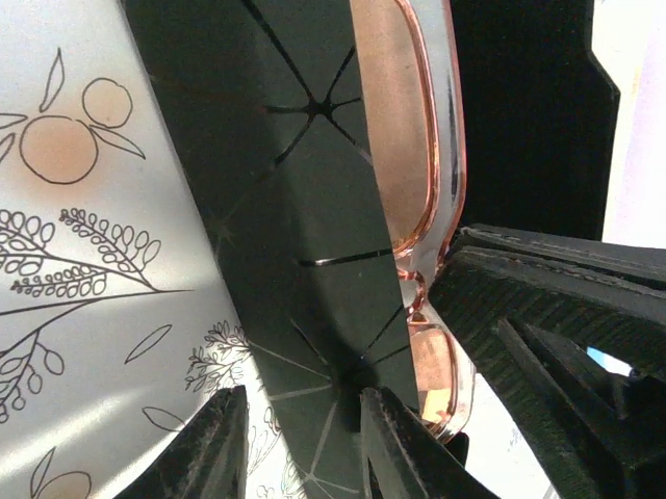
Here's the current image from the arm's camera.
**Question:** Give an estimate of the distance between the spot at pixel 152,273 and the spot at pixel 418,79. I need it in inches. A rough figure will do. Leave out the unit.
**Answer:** 3

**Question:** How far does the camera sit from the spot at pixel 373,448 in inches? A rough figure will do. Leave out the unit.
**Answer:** 3

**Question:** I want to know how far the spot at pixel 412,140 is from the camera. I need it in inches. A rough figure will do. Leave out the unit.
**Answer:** 4

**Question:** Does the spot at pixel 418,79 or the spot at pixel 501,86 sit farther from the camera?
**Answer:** spot at pixel 501,86

